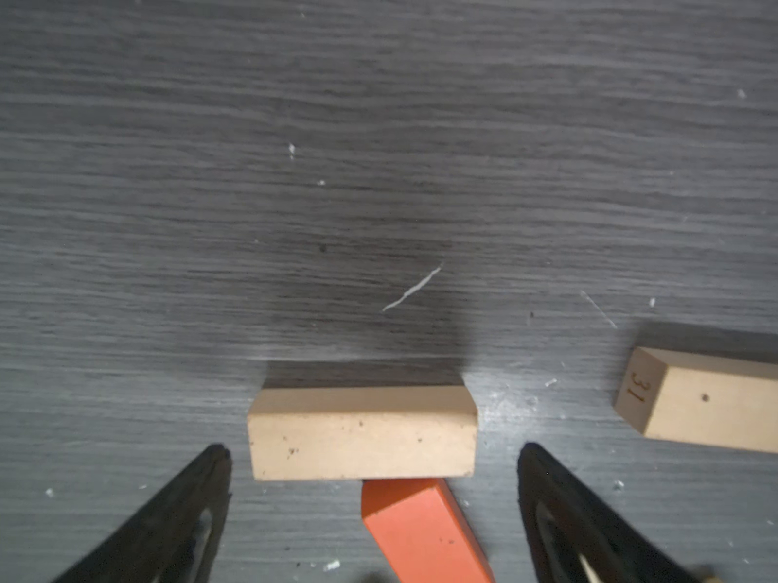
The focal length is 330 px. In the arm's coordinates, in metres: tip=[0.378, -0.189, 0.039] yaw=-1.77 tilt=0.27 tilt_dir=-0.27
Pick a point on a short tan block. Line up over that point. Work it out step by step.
Short tan block: pixel (361, 434)
Spot straight below the gripper: (363, 436)
Offset right in the image ≈ -0.001 m
Offset up in the image ≈ 0.001 m
Image right, in the arm's axes = (cos(yaw), sin(yaw)) = (cos(-1.77), sin(-1.77)) = (-0.198, -0.980)
Image up, in the arm's axes = (-sin(yaw), cos(yaw)) = (0.980, -0.198)
Move = offset right × image right + offset up × image up = -0.001 × (-0.198, -0.980) + 0.001 × (0.980, -0.198) = (0.001, 0.001) m
Target = tip + move = (0.378, -0.189) + (0.001, 0.001) = (0.379, -0.188) m
Distance to move = √(0.001² + 0.001²) = 0.001 m
Lined up before moving (within 0.02 m)? 0.001 < 0.02, so yes
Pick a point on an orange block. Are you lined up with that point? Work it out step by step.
Orange block: pixel (422, 530)
Spot straight below the gripper: (363, 436)
Offset right in the image ≈ 0.019 m
Offset up in the image ≈ -0.036 m
Image right, in the arm's axes = (cos(yaw), sin(yaw)) = (cos(-1.77), sin(-1.77)) = (-0.198, -0.980)
Image up, in the arm's axes = (-sin(yaw), cos(yaw)) = (0.980, -0.198)
Move = offset right × image right + offset up × image up = 0.019 × (-0.198, -0.980) + (-0.036) × (0.980, -0.198) = (-0.039, -0.011) m
Target = tip + move = (0.378, -0.189) + (-0.039, -0.011) = (0.339, -0.200) m
Distance to move = √((-0.039)² + (-0.011)²) = 0.041 m
Lined up (within 0.02 m)? 0.041 ≥ 0.02, so no
